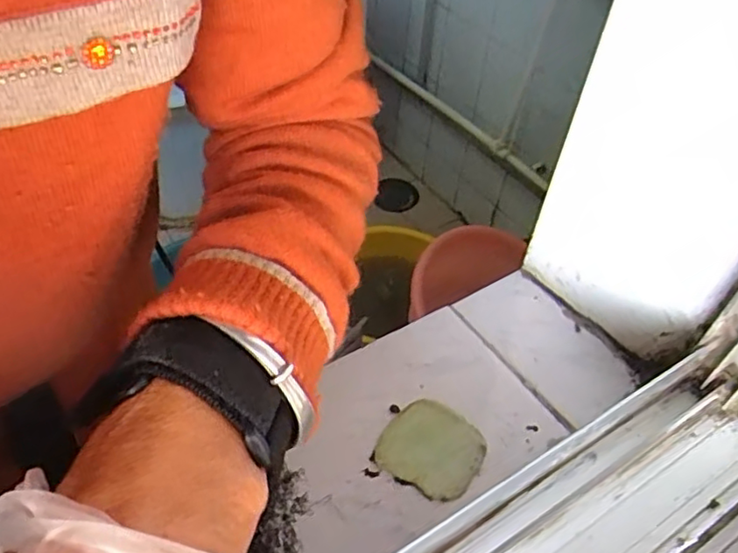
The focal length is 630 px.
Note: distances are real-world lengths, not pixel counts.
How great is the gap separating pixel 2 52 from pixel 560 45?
1154 mm

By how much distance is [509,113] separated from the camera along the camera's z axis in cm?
140.0

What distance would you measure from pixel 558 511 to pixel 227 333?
0.500 feet

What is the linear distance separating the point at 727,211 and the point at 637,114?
0.110 meters

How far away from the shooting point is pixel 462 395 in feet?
1.047

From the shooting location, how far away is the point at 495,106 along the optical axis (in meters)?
1.452

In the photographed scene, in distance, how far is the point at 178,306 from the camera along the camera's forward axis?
19.2cm

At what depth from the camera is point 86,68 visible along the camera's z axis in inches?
7.18

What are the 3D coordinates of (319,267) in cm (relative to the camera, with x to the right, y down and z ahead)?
(-1.8, -0.3, 23.0)

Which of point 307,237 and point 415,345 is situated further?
point 415,345

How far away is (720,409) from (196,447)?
232 millimetres

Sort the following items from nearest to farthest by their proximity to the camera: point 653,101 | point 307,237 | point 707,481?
point 307,237 → point 707,481 → point 653,101

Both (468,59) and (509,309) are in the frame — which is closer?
(509,309)

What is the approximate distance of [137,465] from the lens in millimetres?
157

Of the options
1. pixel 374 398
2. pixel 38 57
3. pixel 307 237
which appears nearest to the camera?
pixel 38 57

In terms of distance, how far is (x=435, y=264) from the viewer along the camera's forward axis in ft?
4.184

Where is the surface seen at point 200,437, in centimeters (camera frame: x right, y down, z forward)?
(-4.6, 4.4, 17.2)

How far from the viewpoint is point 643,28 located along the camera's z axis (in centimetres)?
38.2

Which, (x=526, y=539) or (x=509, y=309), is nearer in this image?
(x=526, y=539)

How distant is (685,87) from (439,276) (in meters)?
0.948

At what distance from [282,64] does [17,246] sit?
11.7cm

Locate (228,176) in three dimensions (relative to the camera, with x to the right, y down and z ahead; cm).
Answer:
(-5.9, -4.2, 26.4)

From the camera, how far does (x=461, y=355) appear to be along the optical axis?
33.6 cm
